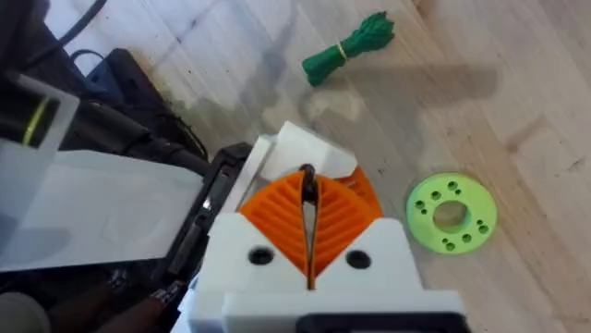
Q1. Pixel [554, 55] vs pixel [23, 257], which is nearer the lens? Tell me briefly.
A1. Pixel [23, 257], I think.

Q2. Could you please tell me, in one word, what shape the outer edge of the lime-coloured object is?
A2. Circular

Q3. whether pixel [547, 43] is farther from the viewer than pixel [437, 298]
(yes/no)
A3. Yes.

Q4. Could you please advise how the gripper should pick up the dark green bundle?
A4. Grasp it gently around its tied middle so that it stays bundled together.

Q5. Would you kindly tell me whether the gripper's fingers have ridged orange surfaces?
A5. Yes, they do.

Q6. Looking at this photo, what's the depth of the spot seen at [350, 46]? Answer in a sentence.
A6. It's roughly 33.8 centimeters from the lens.

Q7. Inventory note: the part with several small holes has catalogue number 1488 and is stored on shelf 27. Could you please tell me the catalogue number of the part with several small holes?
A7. The catalogue number of that part is 1488.

